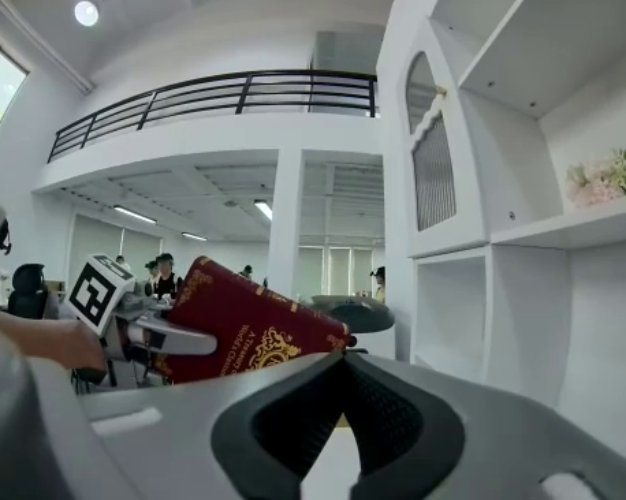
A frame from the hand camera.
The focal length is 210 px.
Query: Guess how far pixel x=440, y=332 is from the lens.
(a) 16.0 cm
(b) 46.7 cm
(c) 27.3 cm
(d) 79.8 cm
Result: (b)
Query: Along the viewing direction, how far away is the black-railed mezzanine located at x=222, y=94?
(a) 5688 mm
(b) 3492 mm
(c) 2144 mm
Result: (c)
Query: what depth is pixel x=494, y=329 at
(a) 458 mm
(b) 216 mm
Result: (b)
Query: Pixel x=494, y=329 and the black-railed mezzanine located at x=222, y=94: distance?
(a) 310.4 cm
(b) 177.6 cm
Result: (a)
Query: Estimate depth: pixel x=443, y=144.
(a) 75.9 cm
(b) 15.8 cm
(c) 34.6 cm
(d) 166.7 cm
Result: (c)
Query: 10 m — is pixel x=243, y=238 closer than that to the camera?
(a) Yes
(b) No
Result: (a)
